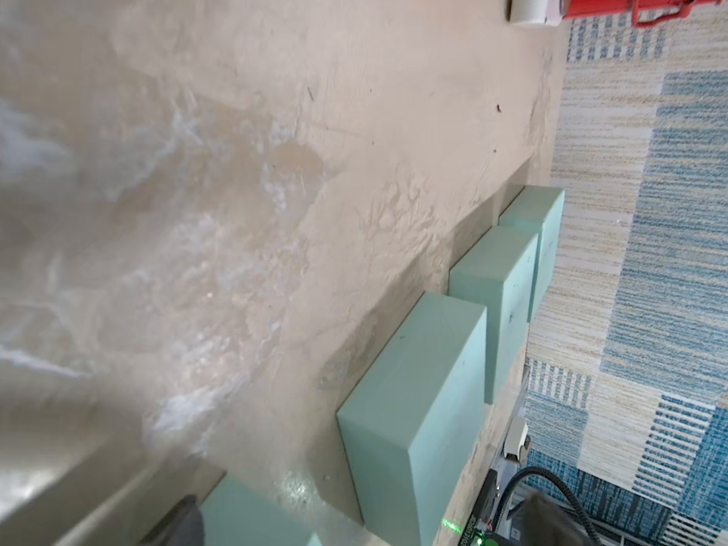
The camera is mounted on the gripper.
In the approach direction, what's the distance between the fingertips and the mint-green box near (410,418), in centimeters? Looks like 6.1 cm.
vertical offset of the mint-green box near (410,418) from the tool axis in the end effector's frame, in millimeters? Move the gripper 33 mm down.
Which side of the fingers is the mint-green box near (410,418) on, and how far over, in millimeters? Best guess: 18 mm right.
